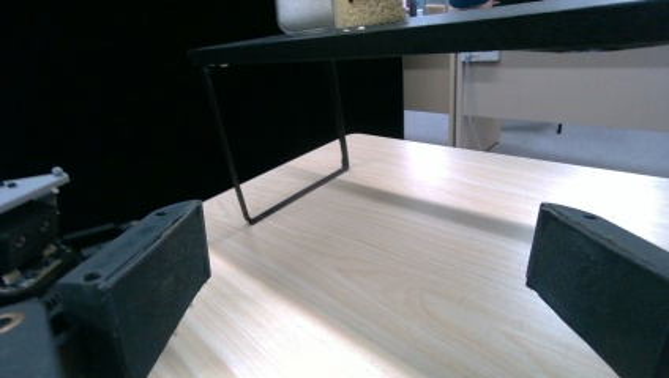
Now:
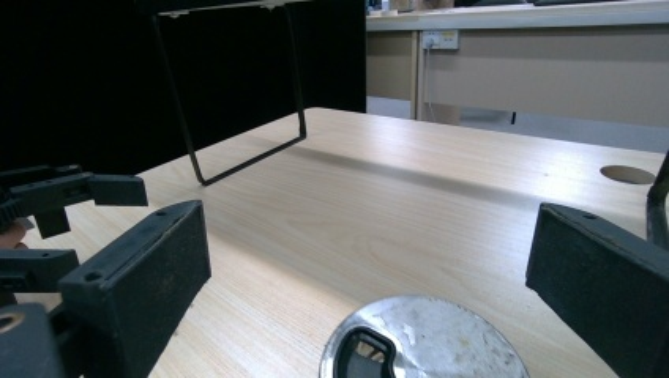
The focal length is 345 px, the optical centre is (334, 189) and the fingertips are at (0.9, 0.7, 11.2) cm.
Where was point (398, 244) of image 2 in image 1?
[453, 300]
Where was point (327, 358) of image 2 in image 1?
out of view
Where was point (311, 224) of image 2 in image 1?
[359, 272]
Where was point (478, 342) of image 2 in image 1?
out of view
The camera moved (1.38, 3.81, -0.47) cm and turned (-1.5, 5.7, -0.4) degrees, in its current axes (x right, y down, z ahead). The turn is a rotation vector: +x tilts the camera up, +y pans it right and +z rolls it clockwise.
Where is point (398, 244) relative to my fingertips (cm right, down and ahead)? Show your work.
Same point in image 1: (453, 300)
Lens distortion: small
Without the rotation = (453, 300) rotated by (1.5, -5.7, 0.4) degrees = (414, 288)
Parallax in y = 288 - 244 = 44 px
Pixels from centre = 288 - 189 = 99 px
Depth = (focal length * move down - pixels from centre * move ahead) / parallax = (345 * 3.81 - 99 * (-0.47)) / 44 = (1314.45 - (-46.53)) / 44 = 1360.98 / 44 = 30.9 cm
Right of the camera = (x - centre x) * depth / focal length = (398 - 334) * 30.9 / 345 = 5.7 cm
Down from the camera = (y - centre y) * depth / focal length = (244 - 189) * 30.9 / 345 = 4.9 cm
From the fingertips = (right, down, depth) - fingertips = (5.7, 4.9, 30.9) - (0.9, 0.7, 11.2) = (4.8, 4.2, 19.7) cm
Between the fingers? no
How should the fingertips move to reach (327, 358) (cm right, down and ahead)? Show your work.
Same point in image 1: out of view, so can't triangulate
Depth by eye: about 9.6 cm
Right of the camera = (x - centre x) * depth / focal length = (327 - 334) * 9.6 / 345 = -0.2 cm
Down from the camera = (y - centre y) * depth / focal length = (358 - 189) * 9.6 / 345 = 4.7 cm
From the fingertips = (right, down, depth) - fingertips = (-0.2, 4.7, 9.6) - (0.9, 0.7, 11.2) = (-1.1, 4.0, -1.6) cm
Between the fingers? no
